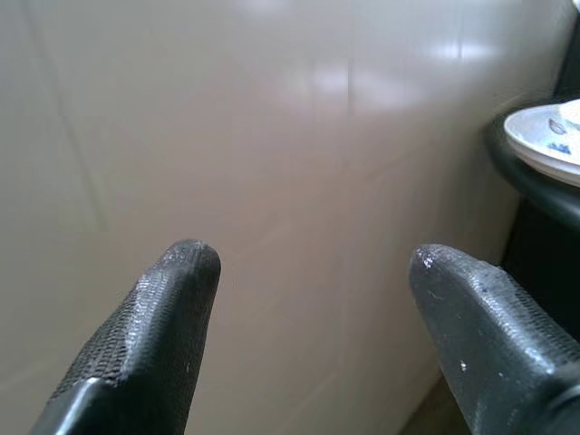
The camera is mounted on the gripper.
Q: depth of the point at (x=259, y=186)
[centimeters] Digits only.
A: 24.7
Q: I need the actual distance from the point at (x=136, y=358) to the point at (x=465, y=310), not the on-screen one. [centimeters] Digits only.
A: 6.2
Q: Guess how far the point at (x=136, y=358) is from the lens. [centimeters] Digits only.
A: 5.9
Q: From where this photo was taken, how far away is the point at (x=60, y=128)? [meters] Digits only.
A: 0.150
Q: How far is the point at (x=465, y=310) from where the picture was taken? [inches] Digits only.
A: 2.9
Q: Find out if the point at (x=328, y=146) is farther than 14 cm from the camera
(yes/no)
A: Yes
